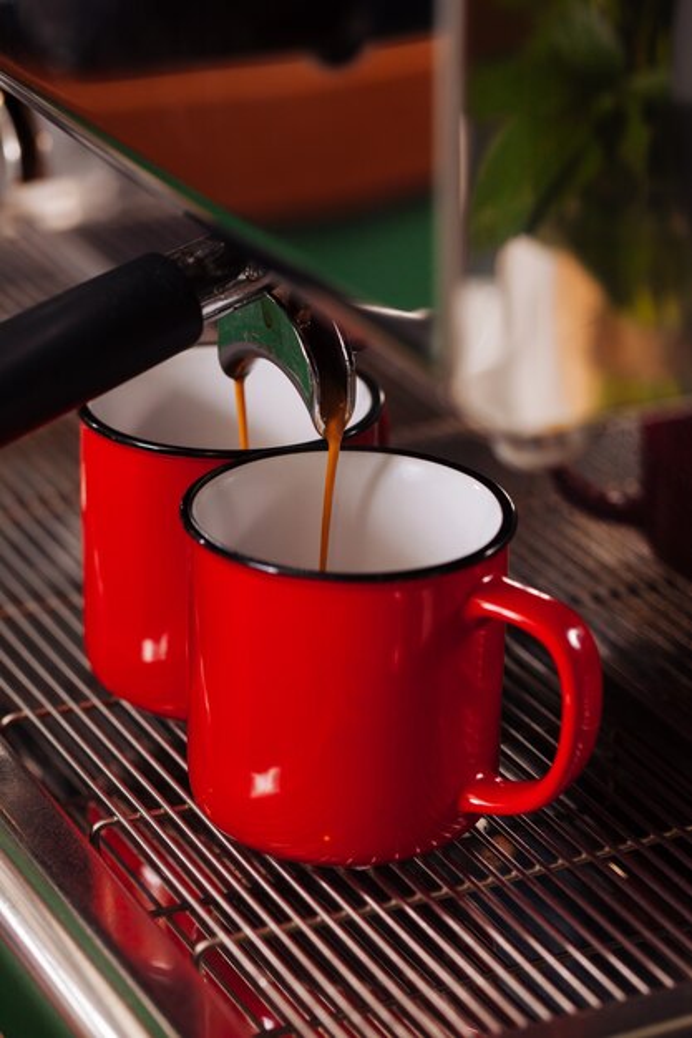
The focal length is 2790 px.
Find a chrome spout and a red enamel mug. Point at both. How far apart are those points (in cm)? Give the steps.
Chrome spout: pixel (291, 352), depth ≈ 70.6 cm
Red enamel mug: pixel (362, 657), depth ≈ 66.9 cm
Difference in the image plane ≈ 7.8 cm
Depth difference = 70.6 - 66.9 = 3.7 cm
Distance = sqrt(difference in the image plane^2 + depth difference^2) = sqrt(7.8^2 + 3.7^2) = 8.6 cm
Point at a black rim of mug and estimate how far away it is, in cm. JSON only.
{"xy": [350, 577], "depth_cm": 66.1}
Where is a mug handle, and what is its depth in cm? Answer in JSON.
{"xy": [571, 683], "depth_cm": 67.4}
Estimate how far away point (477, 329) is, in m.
0.533
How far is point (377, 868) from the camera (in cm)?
70.1
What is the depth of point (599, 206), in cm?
54.5
